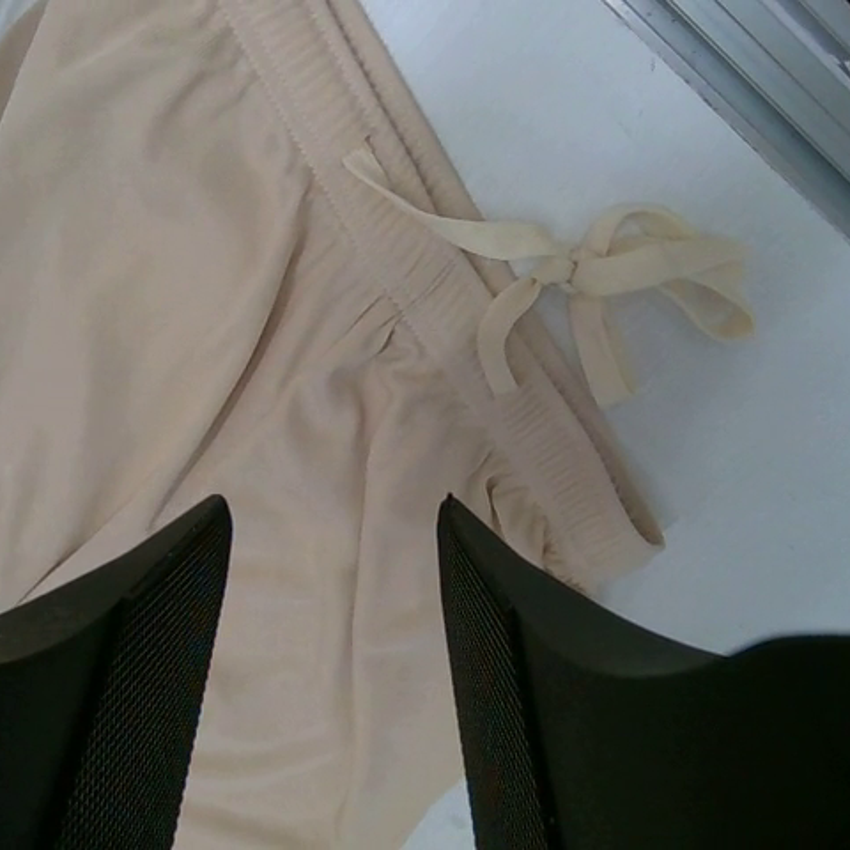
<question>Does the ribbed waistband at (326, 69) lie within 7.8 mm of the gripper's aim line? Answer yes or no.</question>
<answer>no</answer>
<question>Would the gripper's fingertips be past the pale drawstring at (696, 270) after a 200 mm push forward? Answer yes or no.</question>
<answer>yes</answer>
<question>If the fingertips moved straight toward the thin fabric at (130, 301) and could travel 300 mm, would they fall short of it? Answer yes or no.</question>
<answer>no</answer>
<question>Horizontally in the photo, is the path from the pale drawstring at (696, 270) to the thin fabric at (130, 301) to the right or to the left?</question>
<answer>left</answer>
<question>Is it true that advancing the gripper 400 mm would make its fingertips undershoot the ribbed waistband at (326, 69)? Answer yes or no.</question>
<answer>no</answer>
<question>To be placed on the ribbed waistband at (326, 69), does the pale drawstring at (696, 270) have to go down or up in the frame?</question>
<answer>up</answer>
